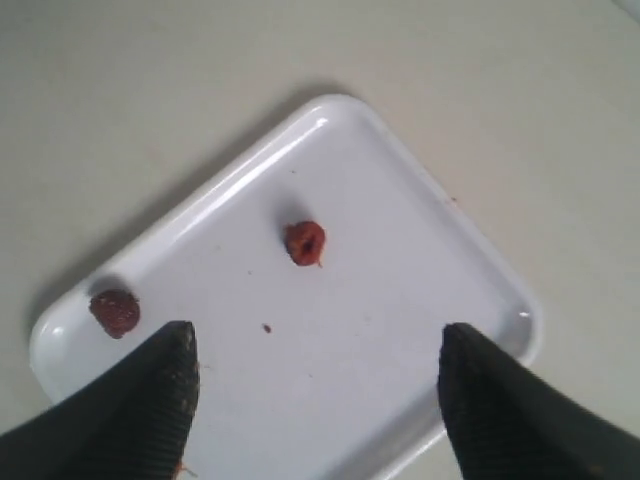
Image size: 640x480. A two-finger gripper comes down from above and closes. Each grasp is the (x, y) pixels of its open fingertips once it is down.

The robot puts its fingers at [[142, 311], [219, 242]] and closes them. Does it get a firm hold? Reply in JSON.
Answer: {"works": false, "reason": "finger_hits_object"}

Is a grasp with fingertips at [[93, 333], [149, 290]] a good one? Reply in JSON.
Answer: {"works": true}

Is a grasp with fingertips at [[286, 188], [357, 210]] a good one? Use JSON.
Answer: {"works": false, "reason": "misses"}

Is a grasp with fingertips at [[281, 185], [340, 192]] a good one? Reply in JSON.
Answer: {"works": false, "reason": "misses"}

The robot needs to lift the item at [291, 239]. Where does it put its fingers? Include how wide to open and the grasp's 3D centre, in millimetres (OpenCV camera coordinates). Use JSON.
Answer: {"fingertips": [[271, 248], [343, 243]], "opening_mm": 45, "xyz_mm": [-7, 16, 302]}

